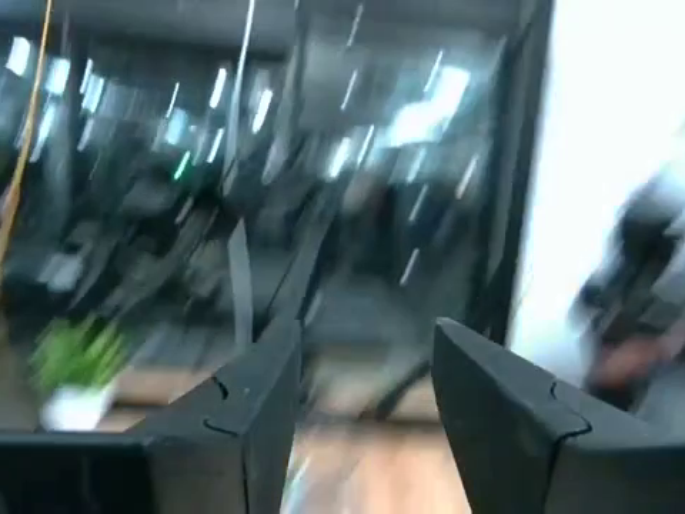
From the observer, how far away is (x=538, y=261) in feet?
2.321

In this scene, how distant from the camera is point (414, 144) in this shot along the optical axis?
92.9 centimetres

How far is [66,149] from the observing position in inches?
36.32

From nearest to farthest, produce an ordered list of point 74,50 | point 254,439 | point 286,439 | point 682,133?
point 254,439 < point 286,439 < point 682,133 < point 74,50

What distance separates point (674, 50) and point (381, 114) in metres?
0.460

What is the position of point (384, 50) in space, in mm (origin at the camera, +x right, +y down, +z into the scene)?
(81, -405, 917)

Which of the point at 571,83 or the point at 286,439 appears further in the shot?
the point at 571,83

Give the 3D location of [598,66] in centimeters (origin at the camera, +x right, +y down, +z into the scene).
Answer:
(36.0, -26.9, 67.6)

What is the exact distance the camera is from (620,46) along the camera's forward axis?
0.671m

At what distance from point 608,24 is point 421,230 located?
435mm

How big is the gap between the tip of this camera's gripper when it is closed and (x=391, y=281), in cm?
83.1

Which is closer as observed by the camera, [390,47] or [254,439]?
[254,439]

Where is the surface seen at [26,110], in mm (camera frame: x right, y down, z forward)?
(-661, -306, 916)

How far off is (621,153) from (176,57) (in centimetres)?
81.4

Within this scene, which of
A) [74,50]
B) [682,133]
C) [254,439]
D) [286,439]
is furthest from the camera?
[74,50]

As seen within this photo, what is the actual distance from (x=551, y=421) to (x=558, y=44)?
752 millimetres

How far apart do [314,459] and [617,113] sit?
646 millimetres

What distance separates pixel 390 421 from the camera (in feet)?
2.486

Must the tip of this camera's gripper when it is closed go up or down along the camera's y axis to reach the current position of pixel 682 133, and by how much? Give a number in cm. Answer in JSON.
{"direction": "up", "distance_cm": 19.1}

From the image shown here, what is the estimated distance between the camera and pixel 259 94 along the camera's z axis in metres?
0.926

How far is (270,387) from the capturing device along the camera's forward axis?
73mm

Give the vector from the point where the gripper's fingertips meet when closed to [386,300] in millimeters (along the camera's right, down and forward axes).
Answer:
(83, 67, 824)

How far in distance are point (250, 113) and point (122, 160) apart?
0.285 metres

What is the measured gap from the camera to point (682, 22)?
661 mm

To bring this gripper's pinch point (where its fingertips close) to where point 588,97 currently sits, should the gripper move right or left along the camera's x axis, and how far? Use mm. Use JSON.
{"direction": "right", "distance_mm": 346}

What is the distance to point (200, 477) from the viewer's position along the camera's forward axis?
45 millimetres

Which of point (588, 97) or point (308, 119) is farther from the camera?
point (308, 119)
